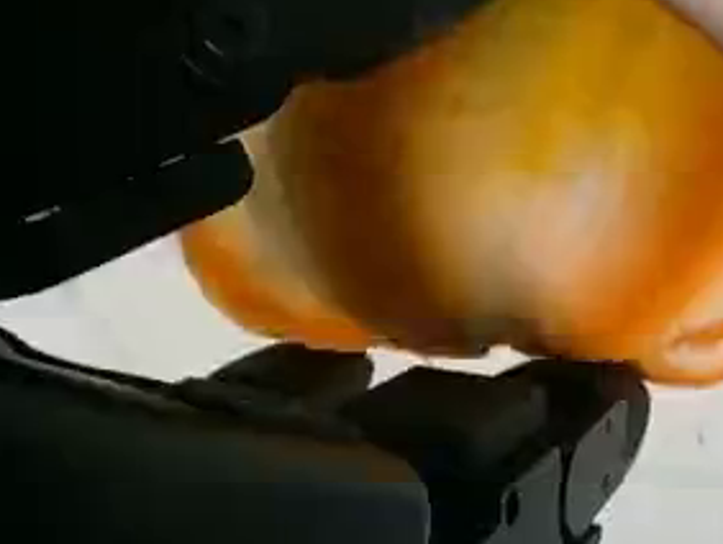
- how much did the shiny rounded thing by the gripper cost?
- i can't tell its price from a photo.
- Checking: how far is the point at column 529, row 183 from my camera right now in inches? Round it. Answer in JSON.
- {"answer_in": 5}
- What is the depth value of the spot at column 685, row 119 in inches? Round it. Answer in JSON.
- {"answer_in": 5}
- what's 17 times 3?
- 17 times 3 is 51.
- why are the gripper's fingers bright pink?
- they aren't pink, they're black.
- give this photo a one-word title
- grasp
